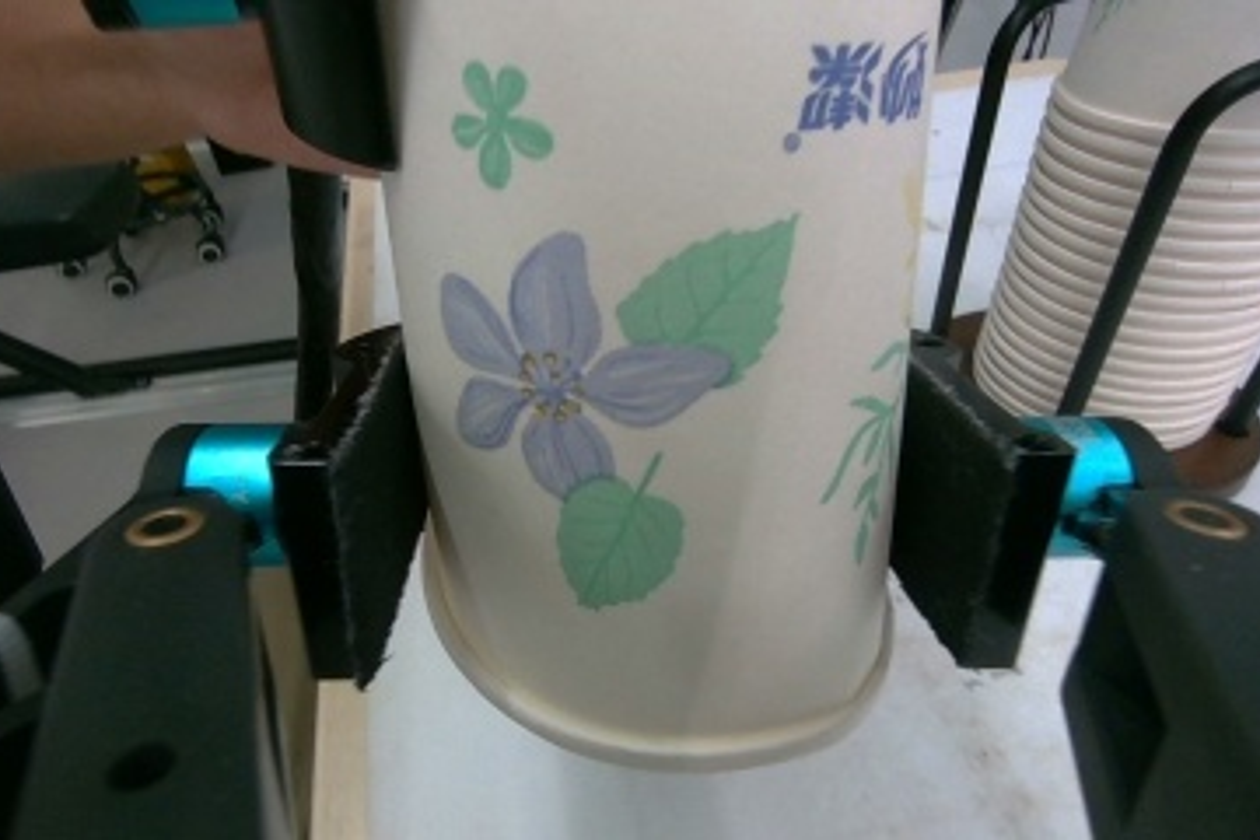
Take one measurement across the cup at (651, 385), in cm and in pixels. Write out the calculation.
True size ≈ 5.5 cm
Edges: (414, 385), (901, 385)
Apparent size = 901 - 414 = 487 px
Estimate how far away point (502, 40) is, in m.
0.065
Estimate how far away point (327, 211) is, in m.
0.281
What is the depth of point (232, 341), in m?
1.471
